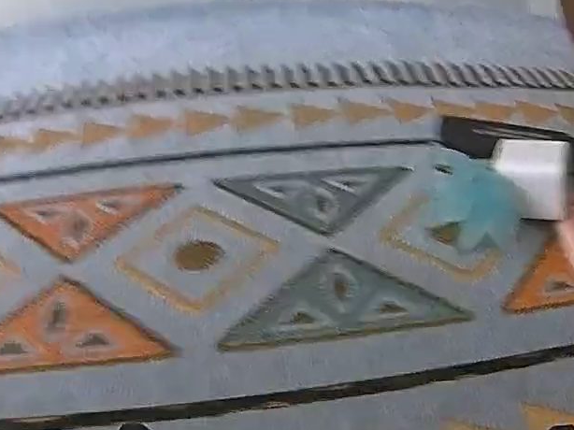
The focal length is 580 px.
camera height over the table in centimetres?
The camera is at 14.5 cm.
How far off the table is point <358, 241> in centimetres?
Its height is 0.0 cm.
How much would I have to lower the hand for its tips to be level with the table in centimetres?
The tips are 2.7 cm up.
